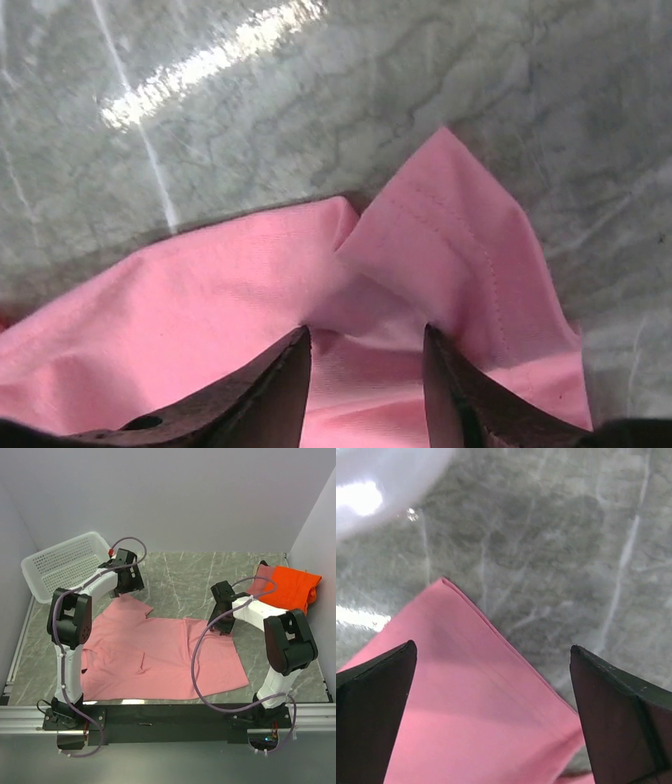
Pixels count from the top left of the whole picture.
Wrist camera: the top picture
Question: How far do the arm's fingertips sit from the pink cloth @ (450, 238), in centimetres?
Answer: 4.4

